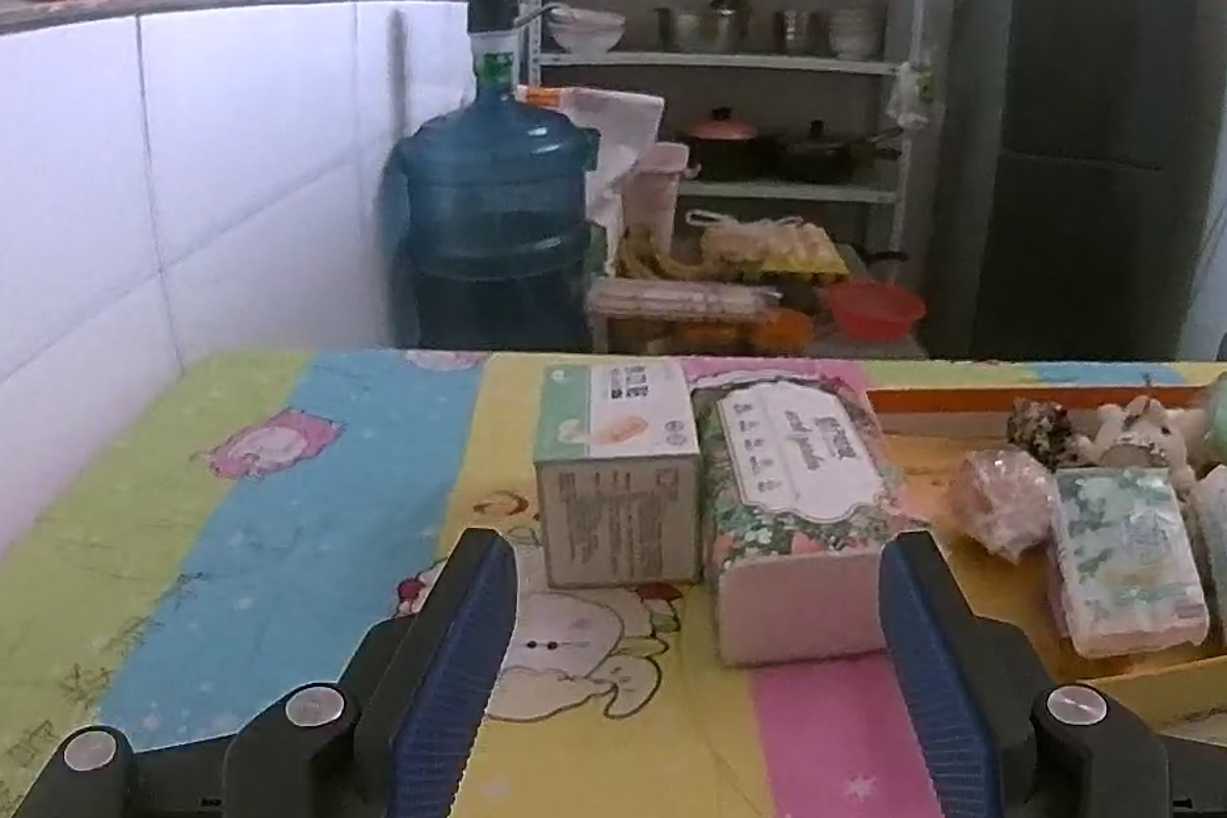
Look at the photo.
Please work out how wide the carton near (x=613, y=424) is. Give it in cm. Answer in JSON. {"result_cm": 6.2}
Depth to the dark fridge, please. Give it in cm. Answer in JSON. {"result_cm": 196.0}
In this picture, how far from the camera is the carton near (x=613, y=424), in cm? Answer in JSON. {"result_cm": 32.6}
